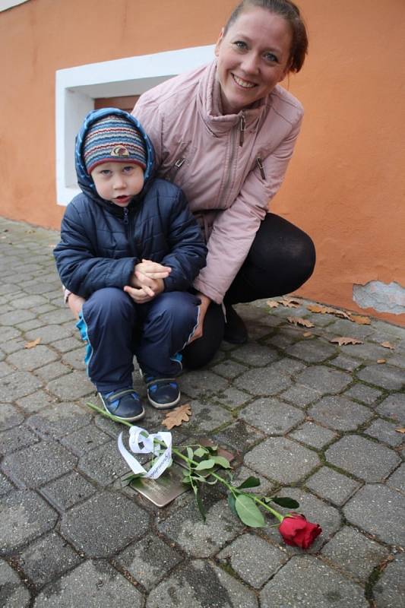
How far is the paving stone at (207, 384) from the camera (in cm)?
245.9
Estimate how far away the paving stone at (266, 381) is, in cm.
247.9
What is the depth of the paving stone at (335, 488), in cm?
176.5
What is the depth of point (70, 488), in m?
1.732
